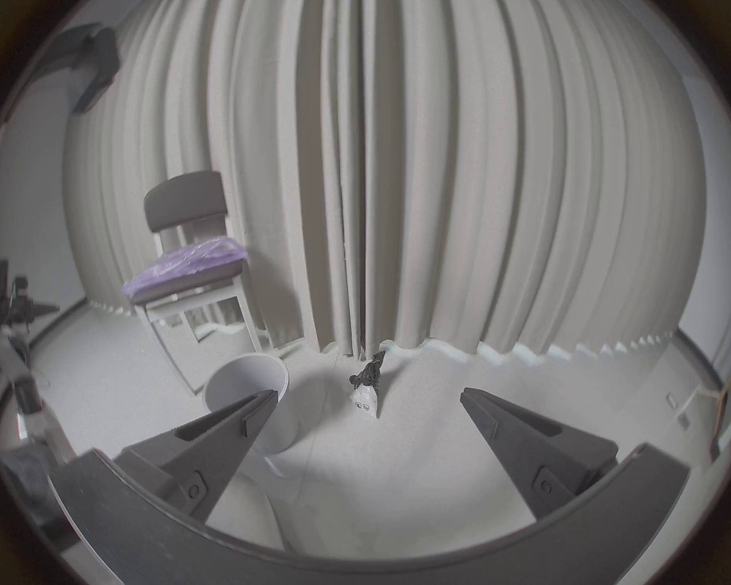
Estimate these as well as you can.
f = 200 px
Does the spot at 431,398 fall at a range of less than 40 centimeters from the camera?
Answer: Nope.
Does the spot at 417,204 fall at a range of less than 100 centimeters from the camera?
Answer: Yep.
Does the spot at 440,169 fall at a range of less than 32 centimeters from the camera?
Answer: Nope.
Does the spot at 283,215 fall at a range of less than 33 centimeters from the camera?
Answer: Nope.
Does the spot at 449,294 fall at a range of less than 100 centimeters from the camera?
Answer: Yep.
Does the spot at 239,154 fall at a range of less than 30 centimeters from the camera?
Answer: Nope.
